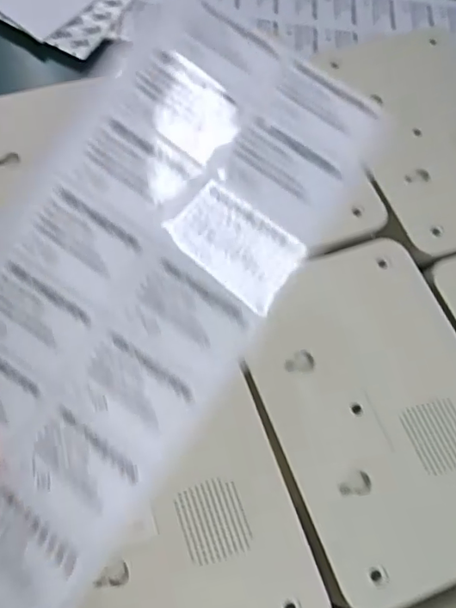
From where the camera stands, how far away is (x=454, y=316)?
29.7cm

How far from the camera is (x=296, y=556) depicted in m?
0.251

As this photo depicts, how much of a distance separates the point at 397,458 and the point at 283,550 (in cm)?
6.3

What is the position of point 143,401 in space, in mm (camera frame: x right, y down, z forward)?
(-30, 31, 191)

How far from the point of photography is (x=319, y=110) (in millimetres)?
197

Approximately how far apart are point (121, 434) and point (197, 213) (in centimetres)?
7.8

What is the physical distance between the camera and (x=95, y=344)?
18.8cm

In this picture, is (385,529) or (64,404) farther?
(385,529)

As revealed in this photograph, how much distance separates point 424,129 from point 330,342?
0.145 metres

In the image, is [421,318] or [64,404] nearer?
[64,404]

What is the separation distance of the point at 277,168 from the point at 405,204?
14.0cm

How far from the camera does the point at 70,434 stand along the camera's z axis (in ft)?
0.618

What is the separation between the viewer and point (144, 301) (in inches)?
7.38

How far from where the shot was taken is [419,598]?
0.841 ft

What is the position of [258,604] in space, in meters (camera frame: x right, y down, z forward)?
(0.008, 0.113, 0.244)

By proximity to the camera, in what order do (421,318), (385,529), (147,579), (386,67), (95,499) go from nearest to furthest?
(95,499) < (147,579) < (385,529) < (421,318) < (386,67)

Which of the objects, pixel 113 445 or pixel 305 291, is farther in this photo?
pixel 305 291

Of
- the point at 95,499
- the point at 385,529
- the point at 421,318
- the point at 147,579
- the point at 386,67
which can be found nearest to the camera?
the point at 95,499

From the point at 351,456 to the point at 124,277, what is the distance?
138 mm

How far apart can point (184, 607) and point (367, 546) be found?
78 millimetres

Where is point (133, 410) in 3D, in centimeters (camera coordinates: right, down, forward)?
(-3.3, 3.4, 19.0)

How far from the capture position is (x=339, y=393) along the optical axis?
10.76 inches

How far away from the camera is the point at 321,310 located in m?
0.281
